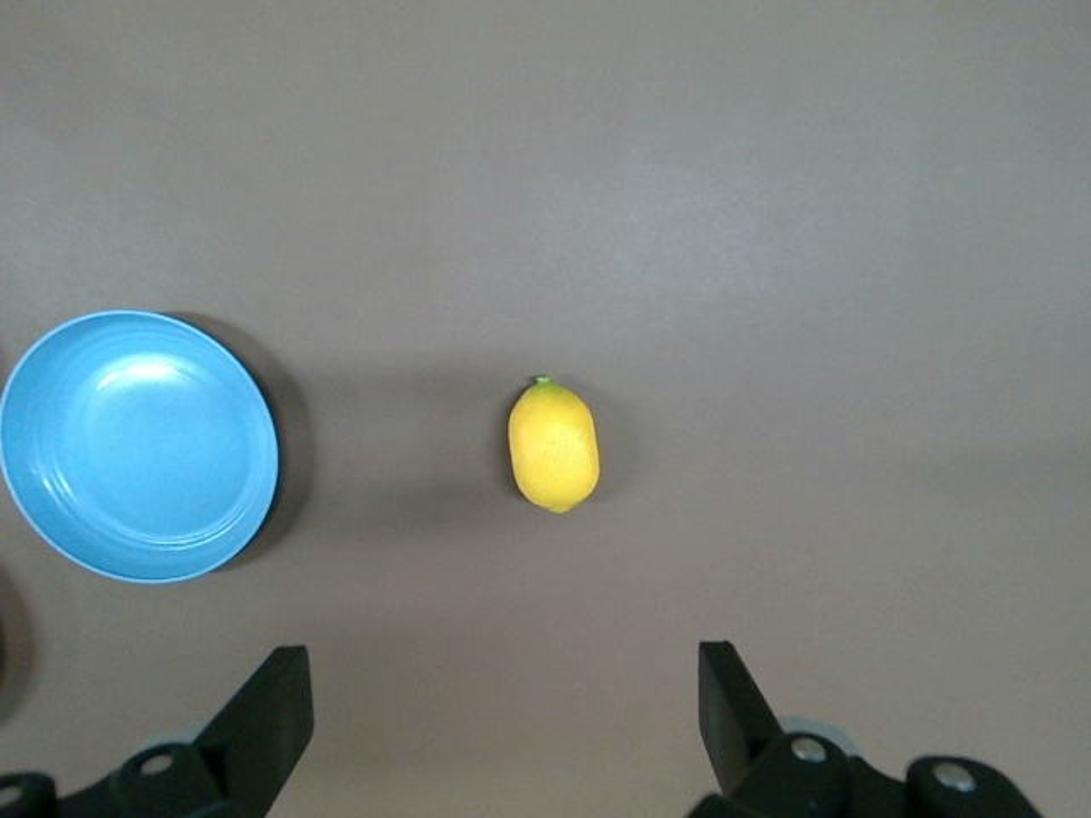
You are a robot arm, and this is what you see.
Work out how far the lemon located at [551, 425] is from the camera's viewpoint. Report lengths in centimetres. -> 43.0 centimetres.
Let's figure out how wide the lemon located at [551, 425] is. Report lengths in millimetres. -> 58 millimetres.
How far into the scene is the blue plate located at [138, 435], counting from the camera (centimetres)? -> 48.2 centimetres.
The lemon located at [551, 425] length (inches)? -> 3.7 inches.
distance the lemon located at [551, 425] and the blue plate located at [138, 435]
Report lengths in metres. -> 0.308 metres.
